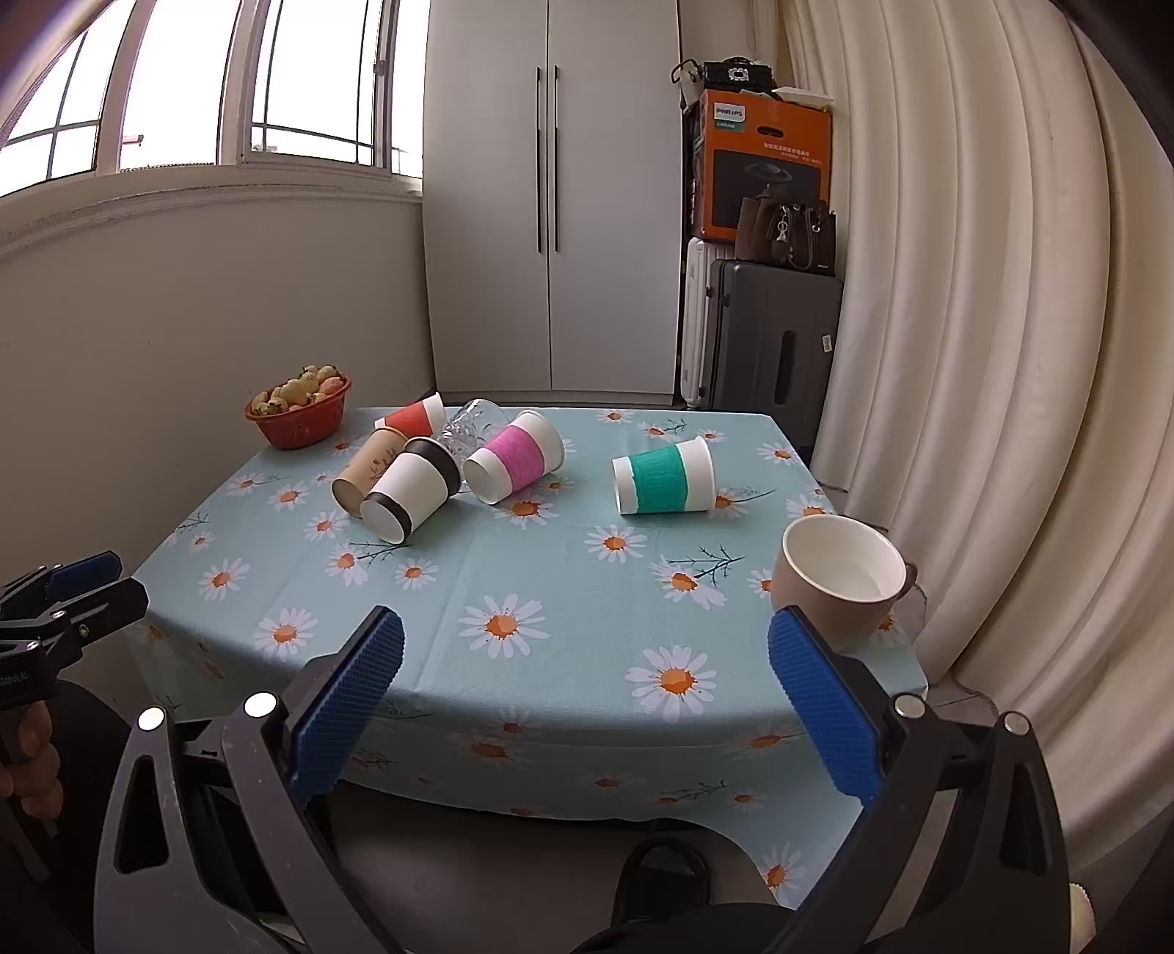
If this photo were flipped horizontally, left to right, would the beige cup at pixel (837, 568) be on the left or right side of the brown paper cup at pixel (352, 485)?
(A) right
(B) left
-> (B) left
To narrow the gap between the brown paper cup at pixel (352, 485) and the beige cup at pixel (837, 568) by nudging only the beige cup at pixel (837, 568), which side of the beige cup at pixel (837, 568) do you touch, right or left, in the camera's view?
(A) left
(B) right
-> (B) right
